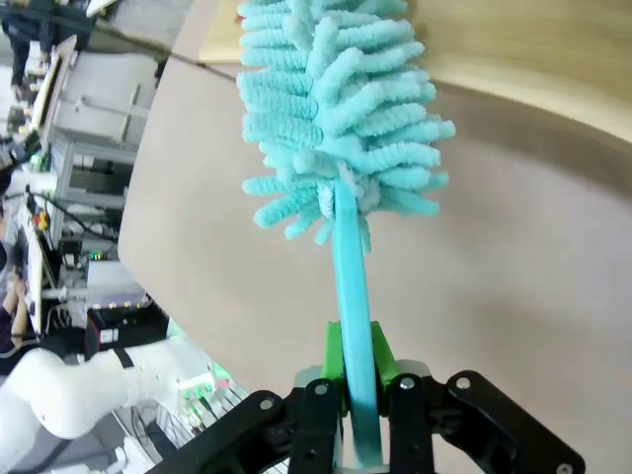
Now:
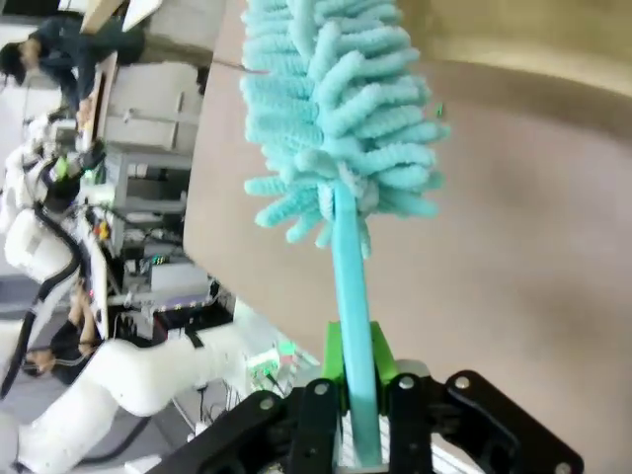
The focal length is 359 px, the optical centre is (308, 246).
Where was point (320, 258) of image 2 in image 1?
[265, 288]
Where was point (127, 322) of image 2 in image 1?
[62, 315]
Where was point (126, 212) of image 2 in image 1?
[67, 204]
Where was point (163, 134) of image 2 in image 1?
[114, 126]
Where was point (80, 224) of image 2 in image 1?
[21, 211]
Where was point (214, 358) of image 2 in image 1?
[144, 380]
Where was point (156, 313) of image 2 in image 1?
[90, 311]
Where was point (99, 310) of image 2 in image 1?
[33, 302]
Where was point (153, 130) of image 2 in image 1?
[105, 121]
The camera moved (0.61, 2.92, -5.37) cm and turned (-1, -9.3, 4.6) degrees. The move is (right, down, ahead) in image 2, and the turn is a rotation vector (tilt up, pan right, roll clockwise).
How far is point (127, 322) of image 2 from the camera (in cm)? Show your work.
Match in image 1: (62, 315)
Lens distortion: too large to triangulate
Depth by eye ~ 216.6 cm
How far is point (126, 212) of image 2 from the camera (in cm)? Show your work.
Match in image 1: (67, 204)
Lens distortion: too large to triangulate
Depth by eye ~ 177.1 cm
